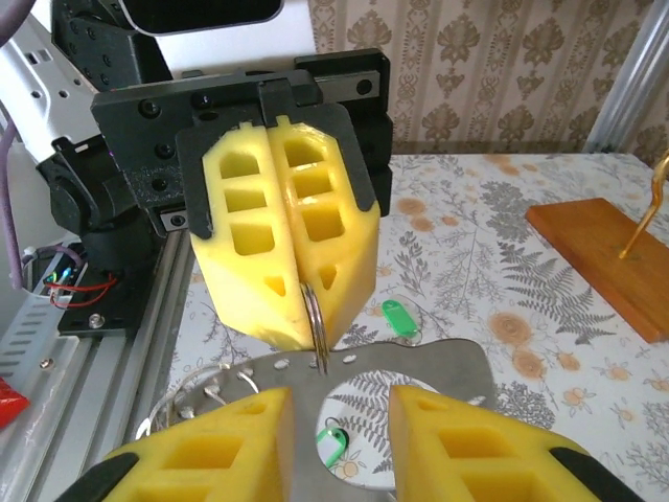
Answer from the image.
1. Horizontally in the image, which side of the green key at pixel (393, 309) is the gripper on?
left
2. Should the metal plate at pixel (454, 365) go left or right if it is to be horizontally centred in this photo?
left
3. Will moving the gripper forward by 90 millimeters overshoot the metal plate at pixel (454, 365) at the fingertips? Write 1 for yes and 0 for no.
0
